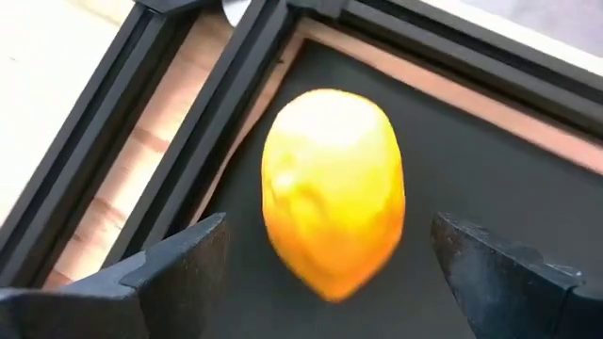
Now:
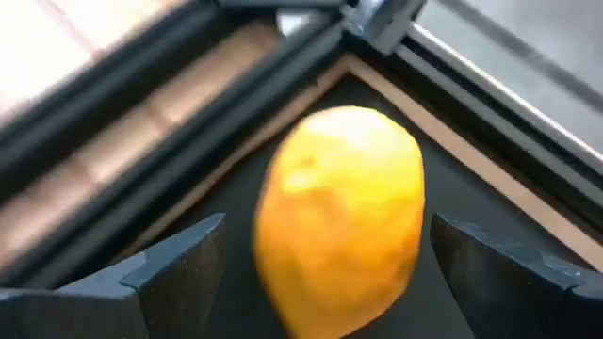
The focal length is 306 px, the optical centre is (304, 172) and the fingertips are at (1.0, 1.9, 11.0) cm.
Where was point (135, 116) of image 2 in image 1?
[126, 144]
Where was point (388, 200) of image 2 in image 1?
[363, 179]
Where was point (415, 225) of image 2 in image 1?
[394, 186]
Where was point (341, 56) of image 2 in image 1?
[295, 24]
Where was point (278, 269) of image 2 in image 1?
[291, 250]
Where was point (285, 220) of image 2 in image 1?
[284, 213]
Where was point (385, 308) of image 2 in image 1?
[386, 254]
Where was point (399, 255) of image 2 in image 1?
[385, 217]
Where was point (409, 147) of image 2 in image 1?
[376, 123]
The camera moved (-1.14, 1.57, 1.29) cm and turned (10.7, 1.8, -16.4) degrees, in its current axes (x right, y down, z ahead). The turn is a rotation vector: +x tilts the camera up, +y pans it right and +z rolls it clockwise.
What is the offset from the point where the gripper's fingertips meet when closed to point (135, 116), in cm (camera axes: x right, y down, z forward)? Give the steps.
Same point in image 1: (126, 144)
Lens distortion: small
Corrected for the turn = (126, 144) rotated by (-10.7, -1.8, 16.4) degrees = (123, 150)
Parallax in y = 150 − 116 = 34 px
Pixels from centre = 150 − 172 = -22 px
Depth = (focal length × move down − pixels from centre × move ahead) ÷ parallax = (306 × 1.57 − (-22) × 1.29) ÷ 34 = (480.42 − (-28.38)) ÷ 34 = 508.8 ÷ 34 = 15.0 cm
Right of the camera = (x − centre x) × depth ÷ focal length = (135 − 304) × 15.0 ÷ 306 = -8.3 cm
Down from the camera = (y − centre y) × depth ÷ focal length = (116 − 172) × 15.0 ÷ 306 = -2.7 cm
Offset = (right, down, depth) − fingertips = (-8.3, -2.7, 15.0) − (1.0, 1.9, 11.0) = (-9.3, -4.6, 4.0) cm
If I closed now, would that point be between the fingertips? no
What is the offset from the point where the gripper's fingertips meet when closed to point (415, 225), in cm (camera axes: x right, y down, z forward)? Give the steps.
Same point in image 1: (394, 186)
Lens distortion: small
Corrected for the turn = (394, 186) rotated by (-10.7, -1.8, 16.4) degrees = (371, 268)
Parallax in x = 371 − 415 = -44 px
Pixels from centre = 371 − 304 = 67 px
Depth = (focal length × move right − pixels from centre × move ahead) ÷ parallax = (306 × (-1.14) − 67 × 1.29) ÷ (-44) = (-348.84 − 86.43) ÷ (-44) = -435.27 ÷ (-44) = 9.9 cm
Right of the camera = (x − centre x) × depth ÷ focal length = (415 − 304) × 9.9 ÷ 306 = 3.6 cm
Down from the camera = (y − centre y) × depth ÷ focal length = (225 − 172) × 9.9 ÷ 306 = 1.7 cm
Offset = (right, down, depth) − fingertips = (3.6, 1.7, 9.9) − (1.0, 1.9, 11.0) = (2.6, -0.2, -1.1) cm
If I closed now, would that point be between the fingertips? maybe
